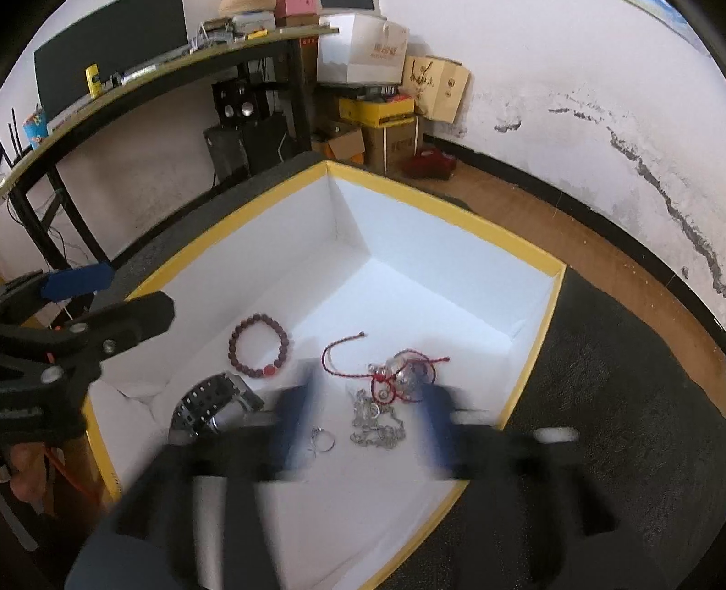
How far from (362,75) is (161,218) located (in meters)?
1.124

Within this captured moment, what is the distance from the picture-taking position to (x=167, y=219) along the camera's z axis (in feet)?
3.484

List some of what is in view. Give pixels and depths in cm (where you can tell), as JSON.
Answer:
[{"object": "black watch", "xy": [212, 404], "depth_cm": 15.8}, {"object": "small silver ring", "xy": [324, 440]}, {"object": "dark red bead bracelet", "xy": [258, 345]}, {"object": "silver charm", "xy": [401, 372], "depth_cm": 22.8}, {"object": "black patterned cloth", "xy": [616, 409]}, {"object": "silver chain", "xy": [374, 422]}]

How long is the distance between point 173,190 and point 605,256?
2.033m

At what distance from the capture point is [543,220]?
1083 mm

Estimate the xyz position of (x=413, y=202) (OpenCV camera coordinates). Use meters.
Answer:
(0.042, -0.077, 0.222)

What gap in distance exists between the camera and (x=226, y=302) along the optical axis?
0.815ft

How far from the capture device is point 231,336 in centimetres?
25.6

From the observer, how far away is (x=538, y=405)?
0.660ft

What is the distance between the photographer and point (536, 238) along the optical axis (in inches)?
39.76

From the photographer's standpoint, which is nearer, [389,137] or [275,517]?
[275,517]

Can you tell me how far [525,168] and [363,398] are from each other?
146.7cm

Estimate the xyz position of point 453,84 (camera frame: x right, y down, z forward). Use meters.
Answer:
(0.440, -1.035, 1.035)

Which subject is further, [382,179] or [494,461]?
[382,179]

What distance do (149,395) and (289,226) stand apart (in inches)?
8.94

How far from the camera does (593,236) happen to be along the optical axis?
102.0 centimetres

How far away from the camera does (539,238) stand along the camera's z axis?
100.9 centimetres

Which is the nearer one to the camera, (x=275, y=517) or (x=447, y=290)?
(x=275, y=517)
